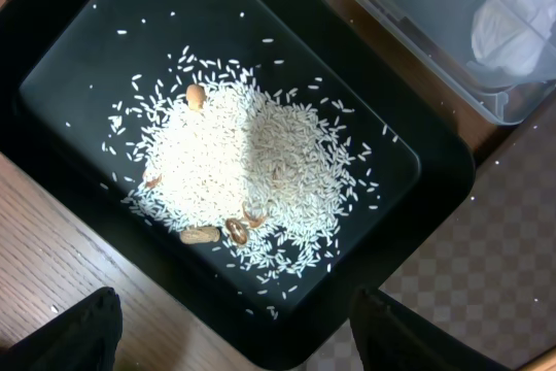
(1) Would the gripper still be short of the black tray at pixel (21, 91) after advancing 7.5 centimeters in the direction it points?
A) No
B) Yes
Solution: B)
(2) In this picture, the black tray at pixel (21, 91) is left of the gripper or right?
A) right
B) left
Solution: B)
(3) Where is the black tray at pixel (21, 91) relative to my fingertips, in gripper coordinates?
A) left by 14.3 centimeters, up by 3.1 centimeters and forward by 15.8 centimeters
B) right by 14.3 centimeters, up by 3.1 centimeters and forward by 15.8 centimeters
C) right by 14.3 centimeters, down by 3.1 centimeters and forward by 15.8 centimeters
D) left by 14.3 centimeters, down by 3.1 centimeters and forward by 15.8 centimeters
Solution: A)
